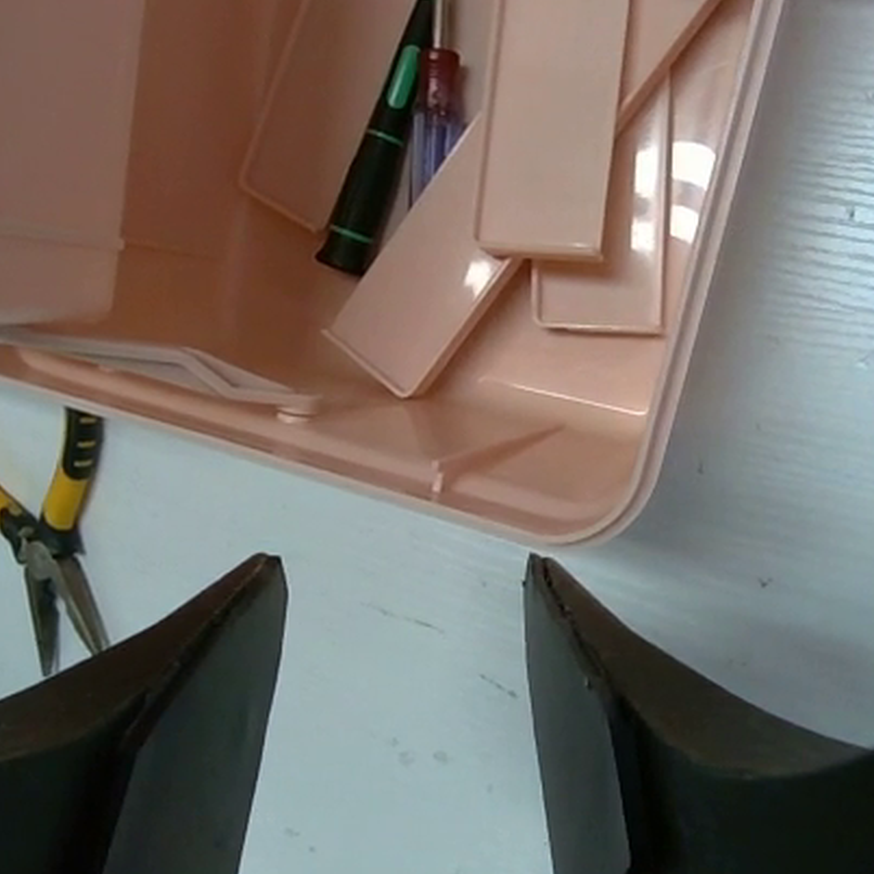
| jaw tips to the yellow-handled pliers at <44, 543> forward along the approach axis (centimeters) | 14.5 |
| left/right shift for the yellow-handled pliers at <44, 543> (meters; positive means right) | -0.179 |
